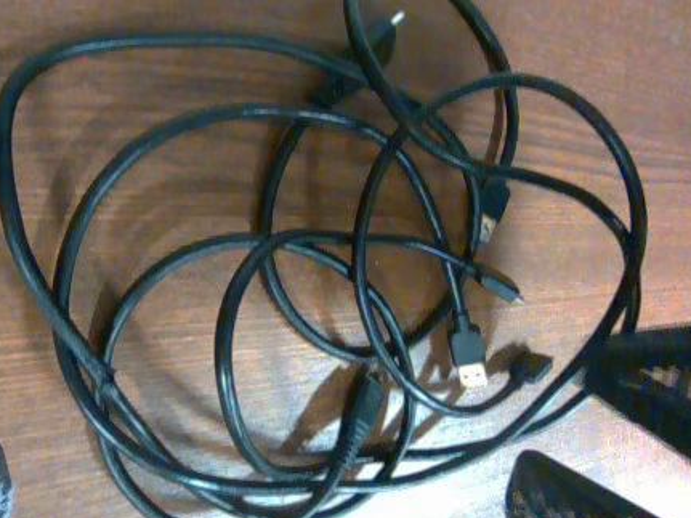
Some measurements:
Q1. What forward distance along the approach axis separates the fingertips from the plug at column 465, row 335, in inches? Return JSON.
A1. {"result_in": 5.6}

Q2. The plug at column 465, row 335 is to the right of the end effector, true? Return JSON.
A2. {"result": true}

